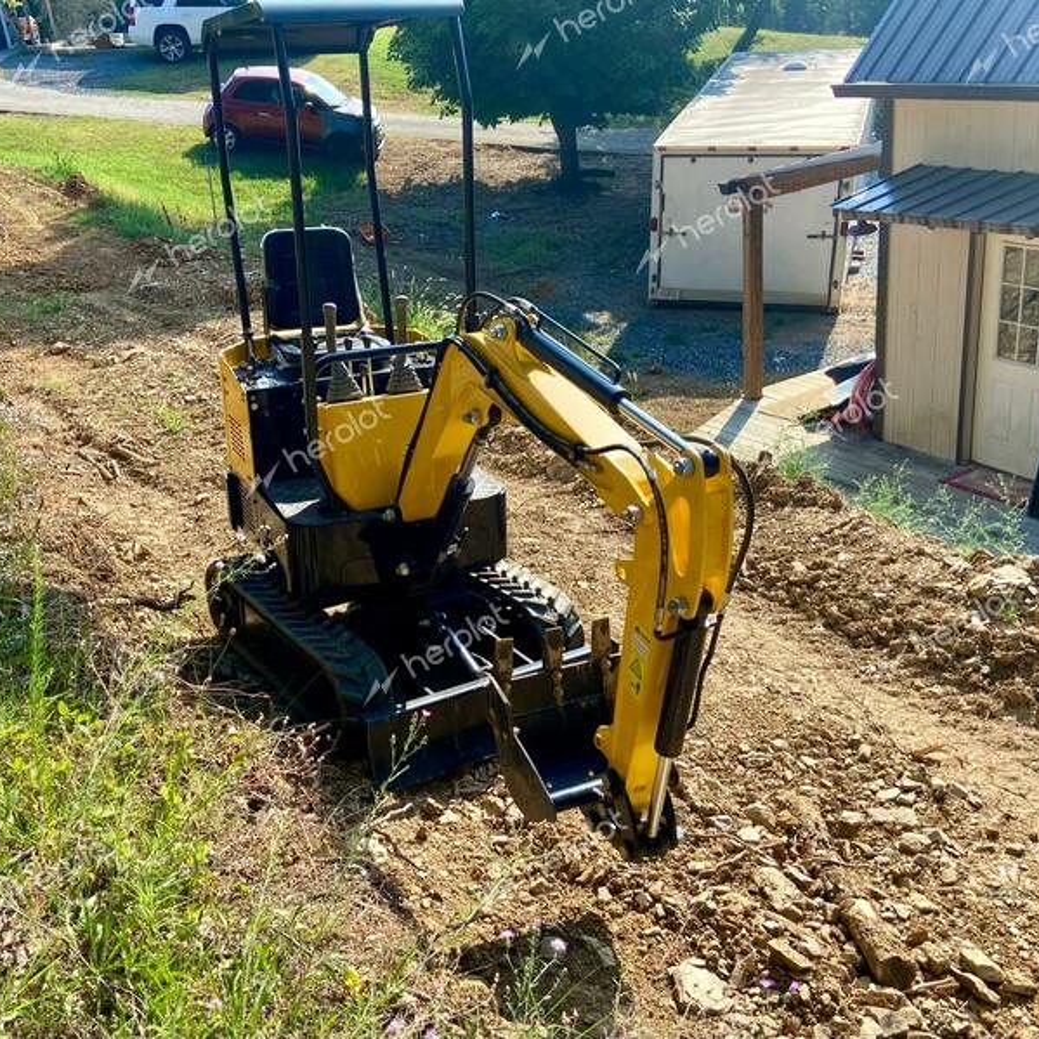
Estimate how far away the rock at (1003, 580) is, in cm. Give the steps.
Opposite edges: (968, 593), (1027, 571)
True span ≈ 37.2 cm
Span in pixels = √((1027 - 968)² + (593 - 571)²) = 63 px
Focal length ≈ 1270 px
Depth = focal length · true span / span in pixels = 1270 · 37.2 / 63 = 749.9 cm
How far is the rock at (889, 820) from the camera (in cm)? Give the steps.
Opposite edges: (869, 818), (918, 818)
True span ≈ 22.5 cm
Span in pixels = 918 - 869 = 49 px
Depth = focal length · true span / span in pixels = 1270 · 22.5 / 49 = 583.2 cm
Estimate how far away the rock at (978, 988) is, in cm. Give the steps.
Opposite edges: (953, 968), (998, 1006)
True span ≈ 22.2 cm
Span in pixels = √((998 - 953)² + (1006 - 968)²) = 59 px
Depth = focal length · true span / span in pixels = 1270 · 22.2 / 59 = 477.9 cm
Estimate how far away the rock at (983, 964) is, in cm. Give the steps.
Opposite edges: (958, 950), (1003, 980)
True span ≈ 20.8 cm
Span in pixels = √((1003 - 958)² + (980 - 950)²) = 54 px
Depth = focal length · true span / span in pixels = 1270 · 20.8 / 54 = 489.2 cm
